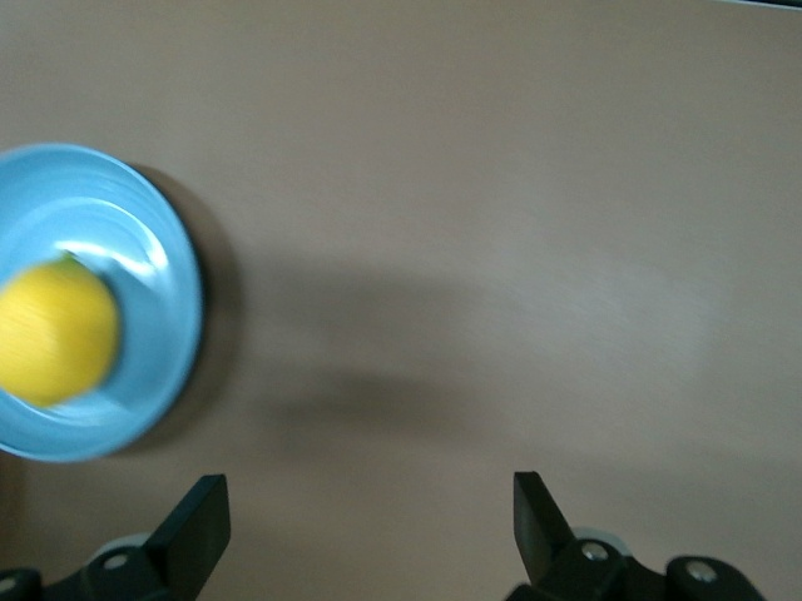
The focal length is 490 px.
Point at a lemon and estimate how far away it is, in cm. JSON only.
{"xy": [50, 332], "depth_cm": 26.3}
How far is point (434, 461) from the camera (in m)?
0.299
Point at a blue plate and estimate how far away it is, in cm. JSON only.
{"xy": [144, 282], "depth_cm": 31.6}
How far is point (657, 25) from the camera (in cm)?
28.1
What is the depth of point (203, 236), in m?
0.318
